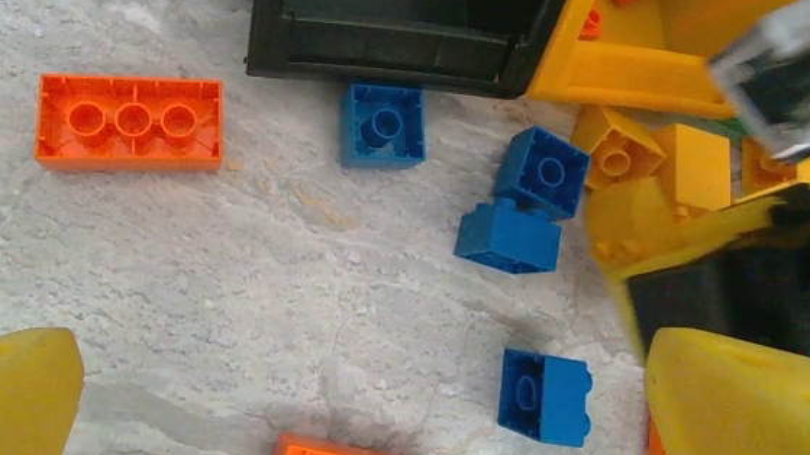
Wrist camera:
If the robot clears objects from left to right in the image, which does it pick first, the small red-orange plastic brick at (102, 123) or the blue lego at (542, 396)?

the small red-orange plastic brick

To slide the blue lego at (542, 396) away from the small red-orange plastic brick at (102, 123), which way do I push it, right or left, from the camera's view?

right

